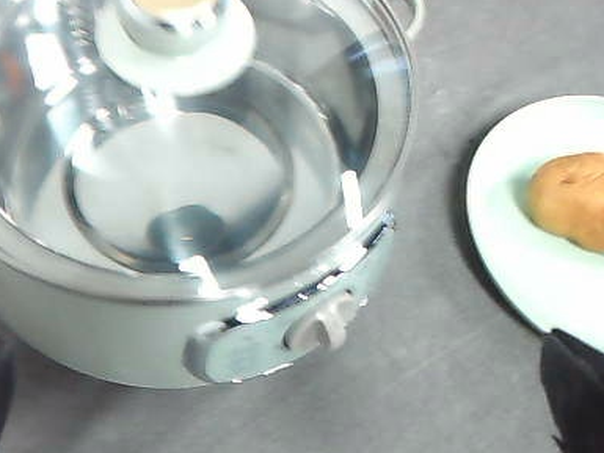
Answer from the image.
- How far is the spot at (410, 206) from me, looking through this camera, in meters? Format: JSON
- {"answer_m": 0.487}
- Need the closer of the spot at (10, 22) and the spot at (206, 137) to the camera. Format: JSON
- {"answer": "spot at (10, 22)"}
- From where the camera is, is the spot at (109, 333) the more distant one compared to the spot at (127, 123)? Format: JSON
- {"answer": false}
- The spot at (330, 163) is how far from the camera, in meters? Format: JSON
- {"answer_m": 0.449}
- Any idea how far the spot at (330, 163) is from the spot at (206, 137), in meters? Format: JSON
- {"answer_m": 0.080}
